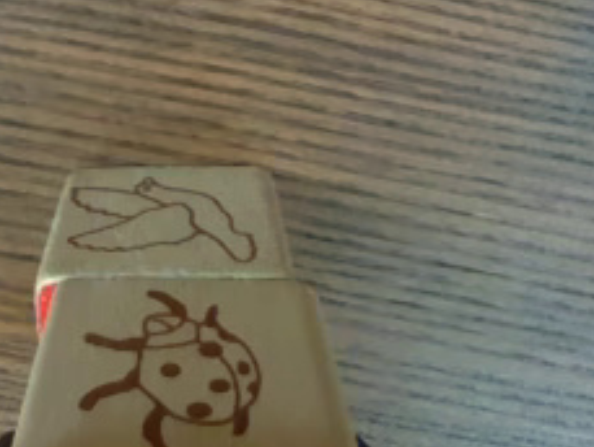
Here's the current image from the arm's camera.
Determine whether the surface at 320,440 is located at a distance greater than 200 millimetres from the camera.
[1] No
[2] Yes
[1]
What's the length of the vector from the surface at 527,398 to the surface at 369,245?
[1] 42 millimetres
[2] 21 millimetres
[1]
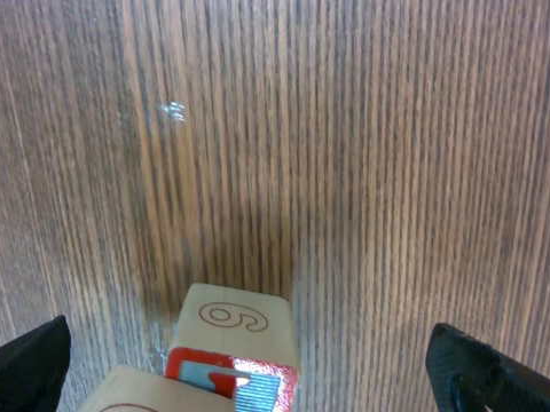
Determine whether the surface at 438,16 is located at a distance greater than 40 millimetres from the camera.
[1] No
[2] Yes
[2]
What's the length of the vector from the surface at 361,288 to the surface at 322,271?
13 millimetres
